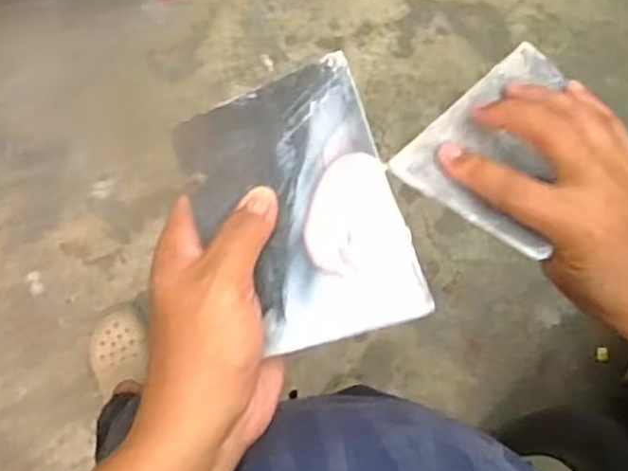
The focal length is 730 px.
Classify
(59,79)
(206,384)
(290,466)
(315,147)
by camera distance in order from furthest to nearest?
(59,79)
(290,466)
(315,147)
(206,384)

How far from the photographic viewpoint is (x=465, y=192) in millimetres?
399

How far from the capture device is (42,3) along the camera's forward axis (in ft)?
4.889

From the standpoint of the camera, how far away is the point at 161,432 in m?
0.322

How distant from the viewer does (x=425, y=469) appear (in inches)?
15.92

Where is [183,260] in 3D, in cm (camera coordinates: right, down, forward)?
(-6.1, 1.2, 33.9)

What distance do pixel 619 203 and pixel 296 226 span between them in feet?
0.561

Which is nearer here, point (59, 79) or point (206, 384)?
point (206, 384)

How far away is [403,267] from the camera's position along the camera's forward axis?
13.42 inches

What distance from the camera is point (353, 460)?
1.333ft

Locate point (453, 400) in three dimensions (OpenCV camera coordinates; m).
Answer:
(0.298, 0.353, 1.550)

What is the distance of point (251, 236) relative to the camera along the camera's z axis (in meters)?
0.342

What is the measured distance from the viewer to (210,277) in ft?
1.071

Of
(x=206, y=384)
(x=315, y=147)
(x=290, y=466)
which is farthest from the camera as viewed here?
(x=290, y=466)

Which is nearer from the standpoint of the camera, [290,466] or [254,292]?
[254,292]

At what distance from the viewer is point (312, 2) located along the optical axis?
5.150ft

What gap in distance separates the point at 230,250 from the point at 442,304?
123.8 centimetres

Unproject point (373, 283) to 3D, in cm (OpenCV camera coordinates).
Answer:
(2.8, 2.3, 34.1)

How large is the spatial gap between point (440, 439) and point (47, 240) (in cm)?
120.5

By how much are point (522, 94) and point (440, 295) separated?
112.4 cm

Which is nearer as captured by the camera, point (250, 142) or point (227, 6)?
point (250, 142)

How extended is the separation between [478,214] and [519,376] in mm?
1235

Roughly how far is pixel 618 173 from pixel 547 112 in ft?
0.163
